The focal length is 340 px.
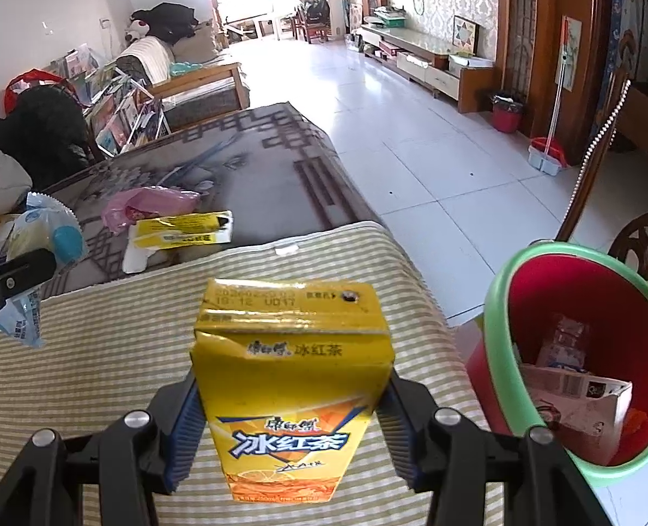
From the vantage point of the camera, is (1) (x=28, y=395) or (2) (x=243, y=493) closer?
(2) (x=243, y=493)

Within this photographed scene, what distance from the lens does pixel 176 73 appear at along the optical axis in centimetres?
211.3

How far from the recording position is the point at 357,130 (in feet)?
6.88

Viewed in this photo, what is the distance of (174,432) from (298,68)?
3.82m

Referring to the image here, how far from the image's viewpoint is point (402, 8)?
9.087 ft

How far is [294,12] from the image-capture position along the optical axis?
406.0 cm

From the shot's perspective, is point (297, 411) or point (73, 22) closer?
point (297, 411)

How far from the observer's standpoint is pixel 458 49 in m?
2.21

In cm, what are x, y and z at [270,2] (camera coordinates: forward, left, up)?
(392.0, 70.3, 395.7)

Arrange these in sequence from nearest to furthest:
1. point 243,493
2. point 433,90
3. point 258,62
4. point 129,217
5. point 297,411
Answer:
1. point 297,411
2. point 243,493
3. point 129,217
4. point 433,90
5. point 258,62

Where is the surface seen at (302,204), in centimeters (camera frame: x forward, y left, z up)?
(43.3, 2.8, 7.6)

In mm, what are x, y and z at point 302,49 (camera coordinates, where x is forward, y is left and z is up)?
(3877, 228, 2893)

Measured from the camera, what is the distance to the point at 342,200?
0.43 metres

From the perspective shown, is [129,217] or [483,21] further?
[483,21]

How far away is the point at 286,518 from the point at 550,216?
1.76 meters

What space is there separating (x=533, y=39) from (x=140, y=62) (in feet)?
8.11

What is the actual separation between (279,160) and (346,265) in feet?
0.81

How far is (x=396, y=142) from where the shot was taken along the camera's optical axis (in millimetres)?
1951

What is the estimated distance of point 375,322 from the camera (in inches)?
3.81

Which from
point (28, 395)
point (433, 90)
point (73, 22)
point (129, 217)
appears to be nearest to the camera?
point (28, 395)

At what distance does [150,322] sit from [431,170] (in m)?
1.70

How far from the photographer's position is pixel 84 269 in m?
0.40

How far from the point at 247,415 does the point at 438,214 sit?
60.11 inches
